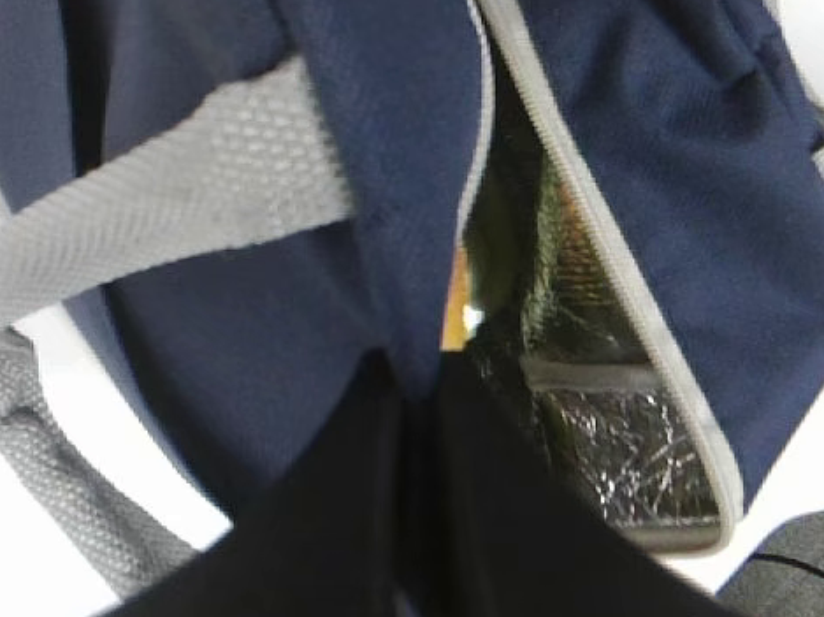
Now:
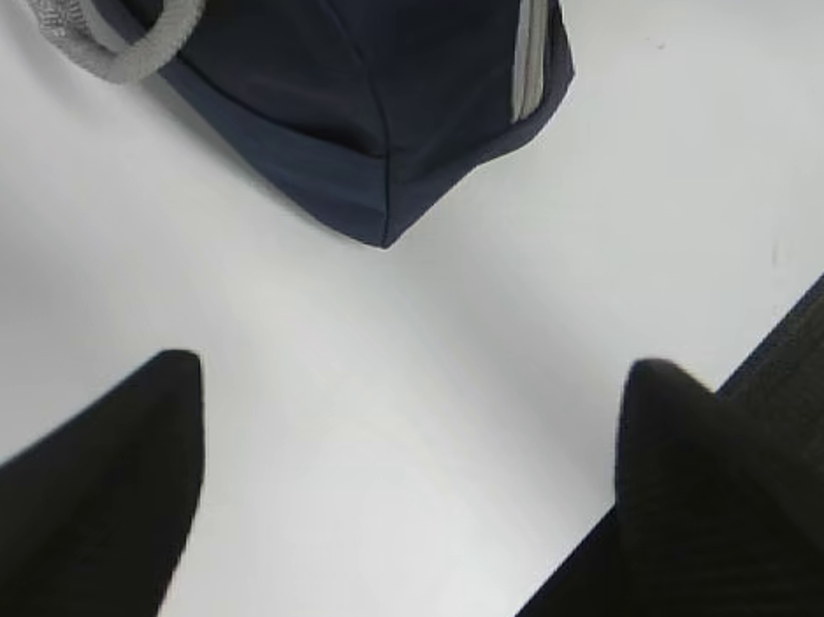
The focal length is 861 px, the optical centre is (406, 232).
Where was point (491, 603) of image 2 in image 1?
out of view
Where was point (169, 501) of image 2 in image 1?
on the gripper
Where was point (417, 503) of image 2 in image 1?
out of view
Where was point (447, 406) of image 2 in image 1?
out of view
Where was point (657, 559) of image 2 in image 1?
on the gripper
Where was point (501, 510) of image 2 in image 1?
out of view
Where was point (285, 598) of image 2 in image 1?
out of view
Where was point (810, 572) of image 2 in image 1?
on the gripper
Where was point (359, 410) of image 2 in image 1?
out of view
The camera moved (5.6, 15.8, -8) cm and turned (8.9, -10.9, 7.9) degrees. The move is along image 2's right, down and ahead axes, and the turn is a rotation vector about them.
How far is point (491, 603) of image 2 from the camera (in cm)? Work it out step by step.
In image 1: out of view, so can't triangulate
Depth ≈ 35.1 cm
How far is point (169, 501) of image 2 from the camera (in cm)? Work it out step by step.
In image 1: it moves with the camera, so can't triangulate
Depth ≈ 10.4 cm
